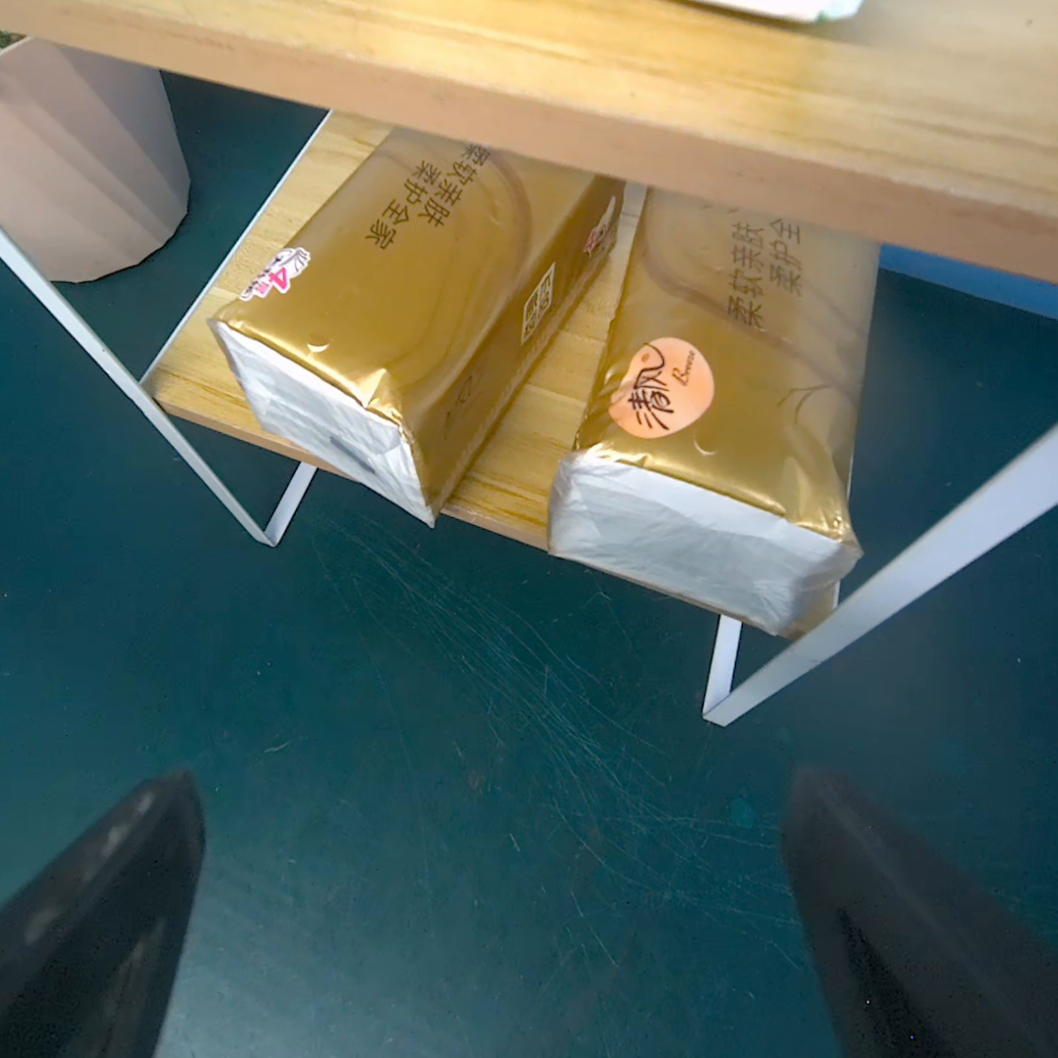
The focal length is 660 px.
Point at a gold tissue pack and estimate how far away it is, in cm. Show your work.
Location: (704, 480)
Endpoints: (601, 366), (851, 447)
Apparent size = sqrt((851 - 601)**2 + (447 - 366)**2) = 263 px
Actual size ~ 7.2 cm
Depth = focal length * actual size / apparent size = 660 * 7.2 / 263 = 18.1 cm
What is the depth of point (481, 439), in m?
0.26
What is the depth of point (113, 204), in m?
0.47
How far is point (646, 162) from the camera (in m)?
0.11
